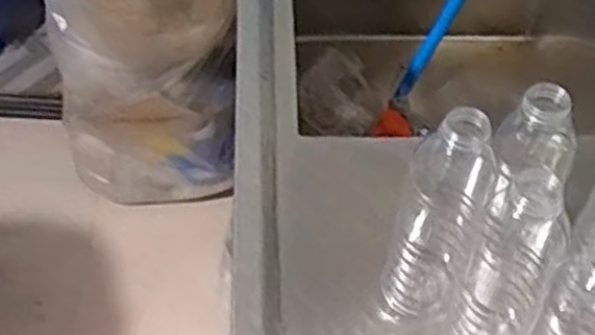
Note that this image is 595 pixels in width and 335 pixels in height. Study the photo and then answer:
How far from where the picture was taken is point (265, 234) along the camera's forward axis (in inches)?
25.42

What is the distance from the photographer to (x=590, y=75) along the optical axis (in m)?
1.023

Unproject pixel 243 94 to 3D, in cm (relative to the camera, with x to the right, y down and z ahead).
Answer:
(-5.4, -7.3, 77.4)

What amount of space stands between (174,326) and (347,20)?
2.728ft

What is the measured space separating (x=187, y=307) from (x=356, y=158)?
107.2cm

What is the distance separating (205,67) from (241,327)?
0.816 metres

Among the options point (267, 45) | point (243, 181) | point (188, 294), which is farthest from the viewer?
point (188, 294)

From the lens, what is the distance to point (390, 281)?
62.2 centimetres

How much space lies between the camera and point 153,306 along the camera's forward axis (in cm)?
171.3

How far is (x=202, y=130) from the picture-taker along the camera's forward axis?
1.483 metres

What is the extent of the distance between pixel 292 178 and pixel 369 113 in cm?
57.8

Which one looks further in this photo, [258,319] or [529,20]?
[529,20]

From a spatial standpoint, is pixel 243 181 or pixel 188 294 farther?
pixel 188 294

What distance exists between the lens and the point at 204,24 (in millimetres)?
1286

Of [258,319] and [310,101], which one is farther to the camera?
[310,101]

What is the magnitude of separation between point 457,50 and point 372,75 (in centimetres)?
15.6

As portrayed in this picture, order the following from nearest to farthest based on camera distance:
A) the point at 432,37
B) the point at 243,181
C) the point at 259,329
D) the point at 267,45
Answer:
the point at 259,329 → the point at 243,181 → the point at 267,45 → the point at 432,37

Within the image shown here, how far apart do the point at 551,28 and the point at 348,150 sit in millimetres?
711

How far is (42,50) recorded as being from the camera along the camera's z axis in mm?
1938

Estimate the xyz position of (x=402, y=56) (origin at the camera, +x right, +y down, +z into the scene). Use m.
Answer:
(0.183, -0.192, 1.333)

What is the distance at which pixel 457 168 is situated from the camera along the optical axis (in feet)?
1.639

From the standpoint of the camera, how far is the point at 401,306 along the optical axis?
619 mm

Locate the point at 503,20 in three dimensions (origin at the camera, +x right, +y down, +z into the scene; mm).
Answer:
(334, -238, 1233)
